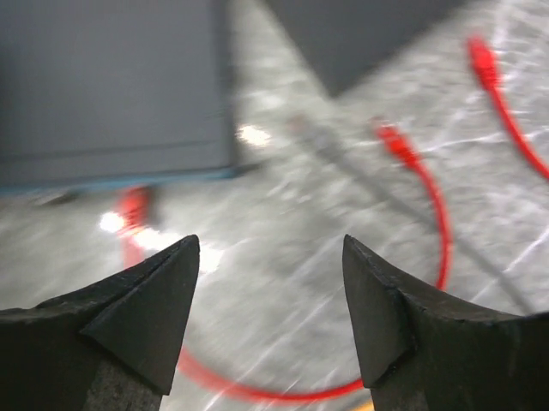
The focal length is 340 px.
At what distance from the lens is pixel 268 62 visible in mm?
233

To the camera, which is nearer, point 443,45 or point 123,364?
point 123,364

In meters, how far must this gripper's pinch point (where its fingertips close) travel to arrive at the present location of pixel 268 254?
0.092

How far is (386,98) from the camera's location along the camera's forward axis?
23.5cm

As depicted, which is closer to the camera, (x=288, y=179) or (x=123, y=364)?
(x=123, y=364)

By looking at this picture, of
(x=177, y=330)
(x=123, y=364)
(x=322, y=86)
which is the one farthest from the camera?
(x=322, y=86)

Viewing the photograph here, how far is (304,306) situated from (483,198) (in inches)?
5.85

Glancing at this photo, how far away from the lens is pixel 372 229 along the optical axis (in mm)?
239

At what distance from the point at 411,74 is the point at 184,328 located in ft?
0.708

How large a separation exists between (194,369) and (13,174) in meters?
0.173

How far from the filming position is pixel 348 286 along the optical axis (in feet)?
0.438

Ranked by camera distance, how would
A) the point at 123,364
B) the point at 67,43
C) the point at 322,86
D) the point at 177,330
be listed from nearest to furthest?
the point at 123,364
the point at 177,330
the point at 67,43
the point at 322,86

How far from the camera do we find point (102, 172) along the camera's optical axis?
19.3 centimetres

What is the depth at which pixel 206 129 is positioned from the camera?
0.631 ft

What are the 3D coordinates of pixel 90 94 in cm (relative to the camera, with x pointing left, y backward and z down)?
(10.9, -19.1, -6.3)

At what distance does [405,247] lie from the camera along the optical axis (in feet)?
0.786

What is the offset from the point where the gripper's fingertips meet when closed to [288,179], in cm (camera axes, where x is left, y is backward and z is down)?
(-1.1, -8.8, -3.6)

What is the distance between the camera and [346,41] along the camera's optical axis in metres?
0.208

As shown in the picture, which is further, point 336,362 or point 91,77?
point 336,362

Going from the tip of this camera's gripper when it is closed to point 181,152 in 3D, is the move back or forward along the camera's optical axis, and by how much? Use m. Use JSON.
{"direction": "forward", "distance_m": 0.044}

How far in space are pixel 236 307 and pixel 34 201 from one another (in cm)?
15.7

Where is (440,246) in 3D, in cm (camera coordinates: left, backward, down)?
(-11.4, -24.0, 3.0)

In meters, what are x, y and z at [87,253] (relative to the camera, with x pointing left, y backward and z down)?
(0.138, -0.239, 0.036)

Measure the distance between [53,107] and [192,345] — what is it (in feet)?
0.586

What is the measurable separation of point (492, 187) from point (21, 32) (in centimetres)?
31.4

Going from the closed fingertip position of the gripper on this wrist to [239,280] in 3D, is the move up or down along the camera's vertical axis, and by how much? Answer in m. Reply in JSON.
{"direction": "down", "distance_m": 0.036}

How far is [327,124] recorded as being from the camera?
235 millimetres
